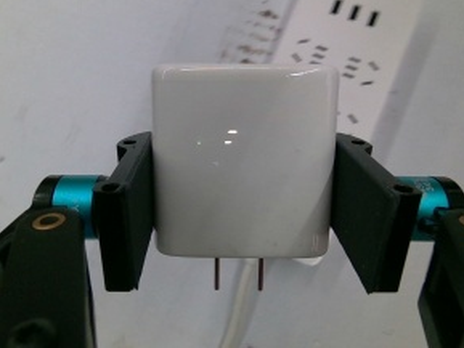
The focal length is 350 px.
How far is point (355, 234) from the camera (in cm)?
8.6
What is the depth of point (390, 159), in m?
0.27
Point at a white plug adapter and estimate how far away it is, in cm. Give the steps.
Position in the image: (244, 116)
Endpoints: (245, 66), (245, 257)
Apparent span = 257 - 66 = 191 px
Real span ≈ 5.2 cm
Distance = focal length · real span / apparent span = 350 · 5.2 / 191 = 9.5 cm
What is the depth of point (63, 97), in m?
0.31
